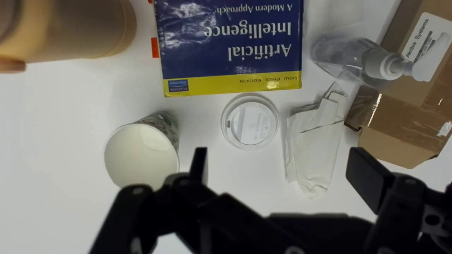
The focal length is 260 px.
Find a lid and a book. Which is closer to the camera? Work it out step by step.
Lid: pixel (250, 122), depth ≈ 39.9 cm
Book: pixel (230, 41), depth ≈ 32.8 cm
Compare the depths: 32.8 < 39.9
Answer: book
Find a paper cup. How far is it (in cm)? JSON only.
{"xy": [142, 147], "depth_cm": 37.7}
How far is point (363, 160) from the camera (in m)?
0.140
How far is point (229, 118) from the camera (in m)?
0.398
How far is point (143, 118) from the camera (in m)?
0.392
